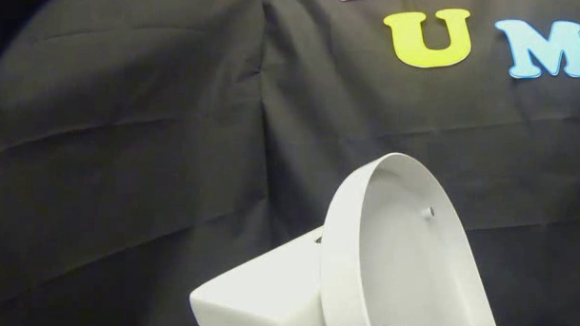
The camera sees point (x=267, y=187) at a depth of 105.8 centimetres.
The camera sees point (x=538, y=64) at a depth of 82.2 centimetres.
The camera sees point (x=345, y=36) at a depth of 109.9 centimetres.
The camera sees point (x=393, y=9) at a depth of 110.6 centimetres.
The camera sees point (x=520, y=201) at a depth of 78.6 centimetres.
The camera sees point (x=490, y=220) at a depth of 82.0 centimetres.
